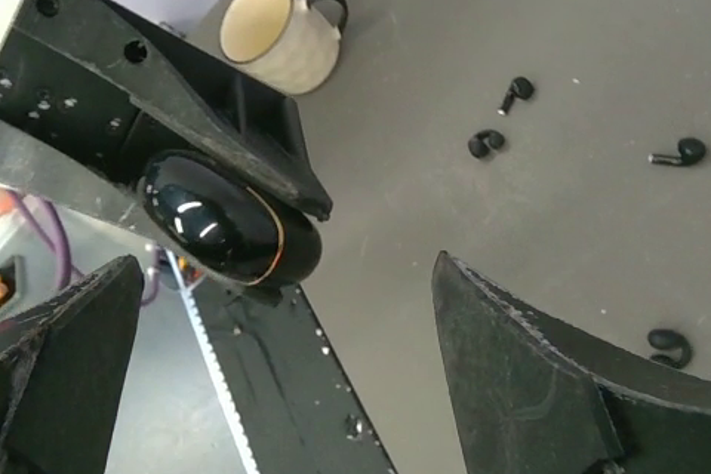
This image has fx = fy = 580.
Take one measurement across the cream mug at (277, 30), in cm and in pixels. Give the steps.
True size ≈ 11.7 cm
Endpoints: (224, 17), (340, 47)
Size in pixels = sqrt((340 - 224)^2 + (47 - 17)^2) = 120 px
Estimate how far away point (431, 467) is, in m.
0.421
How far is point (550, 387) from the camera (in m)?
0.081
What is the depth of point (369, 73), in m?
0.551
